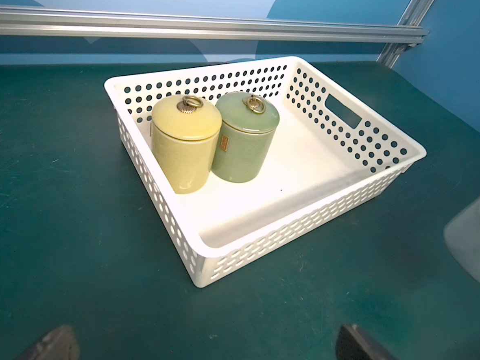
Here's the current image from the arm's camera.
> Looking at this photo, what's the depth of the white perforated basket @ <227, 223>? No need to be exact.
32cm.
> How far ahead of your fingertips is the yellow canister @ <186, 120>, counting only the way the gripper faces? No need to be exact.
21cm.
> Quick one: is the white perforated basket leftward of the tool tip?
No.
